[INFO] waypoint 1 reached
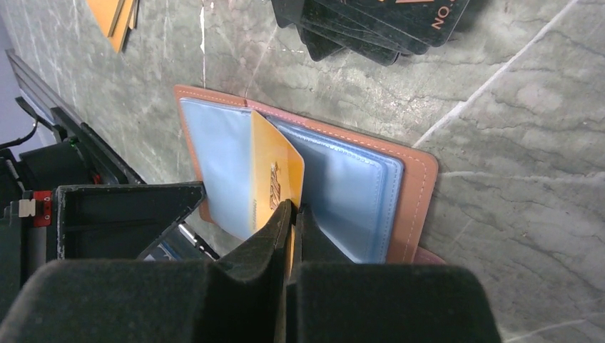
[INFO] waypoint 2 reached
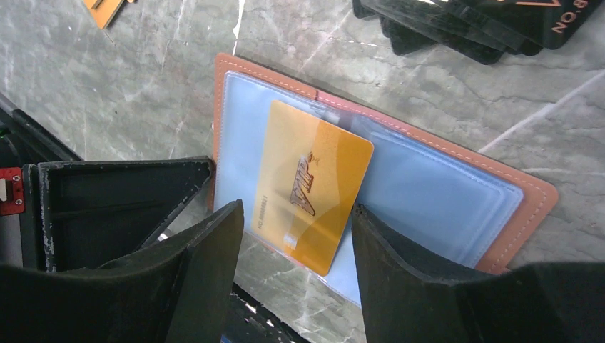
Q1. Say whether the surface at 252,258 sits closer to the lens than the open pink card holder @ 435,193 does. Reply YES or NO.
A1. NO

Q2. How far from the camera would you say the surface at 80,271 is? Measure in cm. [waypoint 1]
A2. 3.3 centimetres, roughly.

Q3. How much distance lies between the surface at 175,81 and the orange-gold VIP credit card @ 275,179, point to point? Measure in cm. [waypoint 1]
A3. 10.5 centimetres or so.

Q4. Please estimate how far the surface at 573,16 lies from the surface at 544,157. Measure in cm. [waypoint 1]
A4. Estimated: 3.6 centimetres.

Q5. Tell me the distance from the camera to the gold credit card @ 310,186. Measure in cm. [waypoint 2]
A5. Approximately 15.4 centimetres.

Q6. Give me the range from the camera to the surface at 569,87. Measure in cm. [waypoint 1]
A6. Its depth is about 7.9 centimetres.

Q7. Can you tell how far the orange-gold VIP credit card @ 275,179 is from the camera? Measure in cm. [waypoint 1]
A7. Looks like 15.8 centimetres.

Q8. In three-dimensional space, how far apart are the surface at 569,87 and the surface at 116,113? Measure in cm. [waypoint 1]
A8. ~33.6 centimetres

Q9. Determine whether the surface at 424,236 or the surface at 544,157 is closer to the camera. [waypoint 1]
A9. Closer: the surface at 544,157

